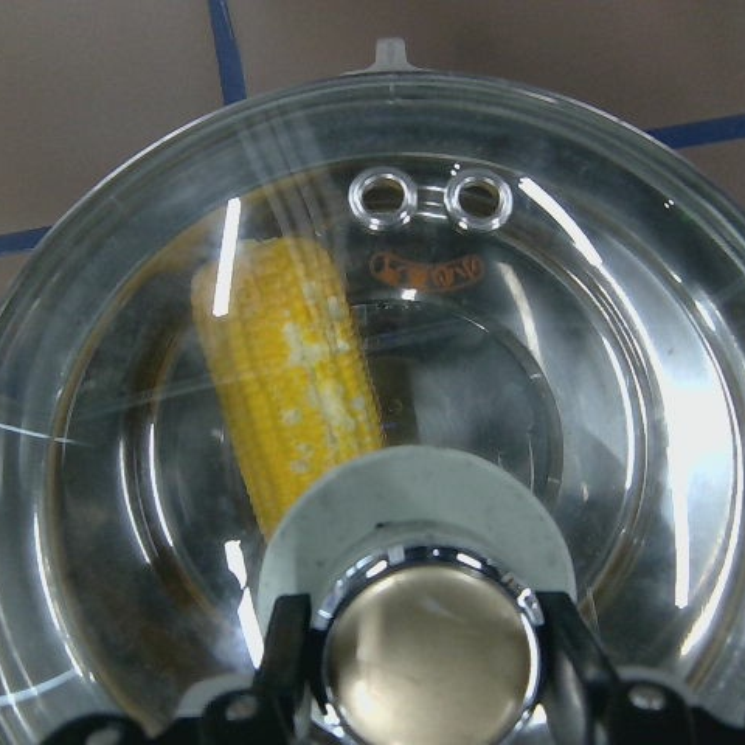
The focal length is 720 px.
Question: Forward distance along the gripper's pointing direction, fingertips to the corn at (280, 345)?
1: 1 inch 2: 2 inches 3: 3 inches
Answer: 3

Question: Forward distance along the gripper's pointing direction, fingertips to the lid at (349, 267)?
1: 2 inches 2: 3 inches
Answer: 2

Question: Determine whether the gripper is lined up with the corn at (280, 345) to a tolerance of 1.1 inches.
1: No 2: Yes
Answer: 1

